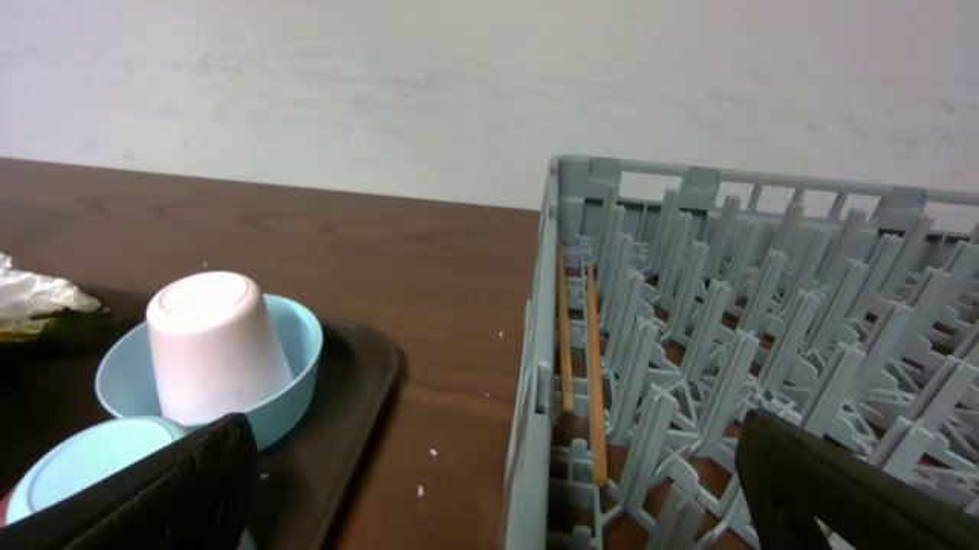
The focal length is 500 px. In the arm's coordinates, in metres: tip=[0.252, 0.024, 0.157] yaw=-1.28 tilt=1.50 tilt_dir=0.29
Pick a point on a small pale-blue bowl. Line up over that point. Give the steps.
Small pale-blue bowl: pixel (124, 376)
Where the gripper would land: below the image
Offset right in the image ≈ -0.200 m
Offset up in the image ≈ 0.147 m
Image right, in the arm's axes = (cos(yaw), sin(yaw)) = (cos(-1.28), sin(-1.28)) = (0.287, -0.958)
Image up, in the arm's axes = (-sin(yaw), cos(yaw)) = (0.958, 0.287)
Move = offset right · image right + offset up · image up = -0.200 · (0.287, -0.958) + 0.147 · (0.958, 0.287) = (0.083, 0.234) m
Target = tip + move = (0.252, 0.024) + (0.083, 0.234) = (0.335, 0.258) m
Length of the move = √(0.083² + 0.234²) = 0.248 m
Lined up to begin with (within 0.02 m)? 0.248 ≥ 0.02, so no
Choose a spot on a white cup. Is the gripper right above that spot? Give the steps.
White cup: pixel (216, 346)
Where the gripper would land: below the image
Offset right in the image ≈ -0.134 m
Offset up in the image ≈ 0.133 m
Image right, in the arm's axes = (cos(yaw), sin(yaw)) = (cos(-1.28), sin(-1.28)) = (0.287, -0.958)
Image up, in the arm's axes = (-sin(yaw), cos(yaw)) = (0.958, 0.287)
Move = offset right · image right + offset up · image up = -0.134 · (0.287, -0.958) + 0.133 · (0.958, 0.287) = (0.089, 0.167) m
Target = tip + move = (0.252, 0.024) + (0.089, 0.167) = (0.341, 0.191) m
Length of the move = √(0.089² + 0.167²) = 0.189 m
Lined up (within 0.02 m)? 0.189 ≥ 0.02, so no
